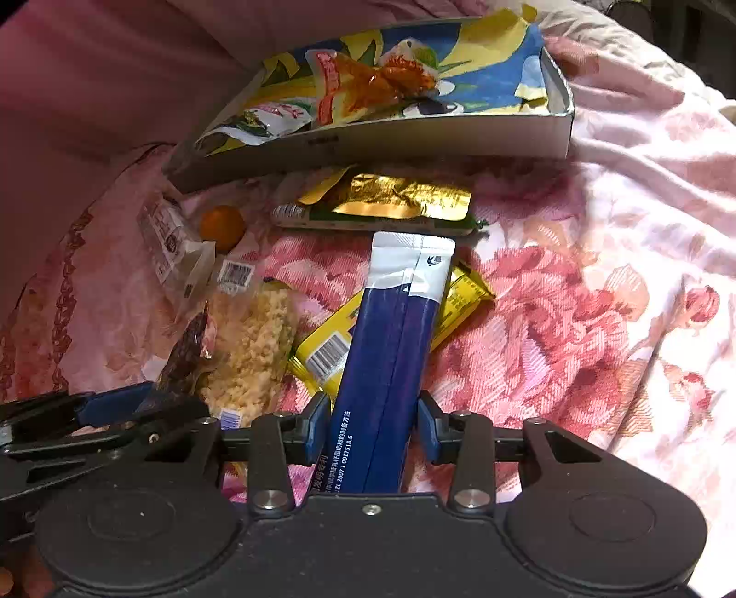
(1) In this picture, how far from the camera is the spot at pixel <409, 196>? Tell me briefly.
Solution: Roughly 7.6 inches.
(2) Looking at this photo, what's the depth of the spot at pixel <177, 185>? Tell me briefly.
Solution: 11.0 inches from the camera.
(3) Is the spot at pixel <357, 450> nearer than 10 inches to the camera or not? True or false?
Solution: true
(4) What is the distance between the camera and the spot at pixel <431, 577>? Tell me briefly.
Solution: Somewhere near 1.5 inches.
(5) Between the spot at pixel <294, 106> and the spot at pixel <393, 143>, what's closest to the camera? Tell me briefly.
Solution: The spot at pixel <393, 143>, I think.
